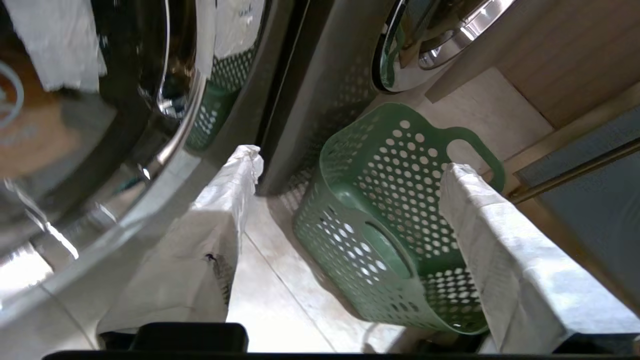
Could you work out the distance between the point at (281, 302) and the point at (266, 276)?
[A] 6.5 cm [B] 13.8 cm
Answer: [A] 6.5 cm
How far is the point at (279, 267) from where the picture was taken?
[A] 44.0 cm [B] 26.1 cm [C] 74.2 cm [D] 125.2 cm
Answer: [C] 74.2 cm
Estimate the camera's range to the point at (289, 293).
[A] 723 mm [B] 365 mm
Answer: [A] 723 mm
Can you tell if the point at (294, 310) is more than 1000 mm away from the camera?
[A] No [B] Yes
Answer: [A] No
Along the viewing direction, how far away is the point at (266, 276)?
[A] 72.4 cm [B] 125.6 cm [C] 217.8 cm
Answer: [A] 72.4 cm
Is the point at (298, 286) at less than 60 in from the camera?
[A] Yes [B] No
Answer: [A] Yes
